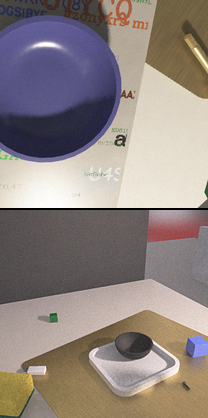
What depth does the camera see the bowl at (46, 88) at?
Roughly 7.4 inches
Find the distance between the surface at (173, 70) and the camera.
Roughly 9.9 inches
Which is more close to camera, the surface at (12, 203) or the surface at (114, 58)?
The surface at (114, 58)
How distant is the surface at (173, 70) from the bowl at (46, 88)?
Roughly 4.4 inches
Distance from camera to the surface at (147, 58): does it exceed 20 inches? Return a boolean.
False
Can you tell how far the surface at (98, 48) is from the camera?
Roughly 7.0 inches
